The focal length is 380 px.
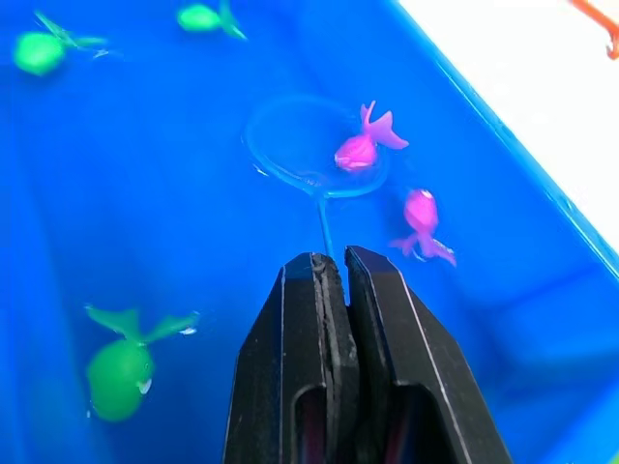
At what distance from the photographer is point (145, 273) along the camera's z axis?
13.8cm

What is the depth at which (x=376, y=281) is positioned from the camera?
2.83 inches

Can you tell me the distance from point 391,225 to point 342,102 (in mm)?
76

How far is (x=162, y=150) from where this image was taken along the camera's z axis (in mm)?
169

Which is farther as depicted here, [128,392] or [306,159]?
[306,159]

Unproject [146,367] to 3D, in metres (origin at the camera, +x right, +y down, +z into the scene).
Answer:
(-0.051, 0.043, 0.116)

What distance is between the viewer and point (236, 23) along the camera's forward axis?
219mm

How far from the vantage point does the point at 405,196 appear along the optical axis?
18.0 centimetres

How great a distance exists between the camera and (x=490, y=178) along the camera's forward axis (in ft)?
0.504

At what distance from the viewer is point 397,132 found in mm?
185

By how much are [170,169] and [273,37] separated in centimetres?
11.0

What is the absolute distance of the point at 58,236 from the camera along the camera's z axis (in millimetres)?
138

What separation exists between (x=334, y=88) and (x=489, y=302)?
13.3cm

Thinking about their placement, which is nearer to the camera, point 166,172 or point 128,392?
point 128,392

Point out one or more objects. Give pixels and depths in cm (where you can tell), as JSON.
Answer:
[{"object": "pink fish", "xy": [363, 144], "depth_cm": 18.4}, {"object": "net", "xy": [314, 147]}]

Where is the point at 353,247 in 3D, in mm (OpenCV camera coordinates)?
(10, 4, 86)

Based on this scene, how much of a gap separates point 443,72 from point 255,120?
9.0 centimetres
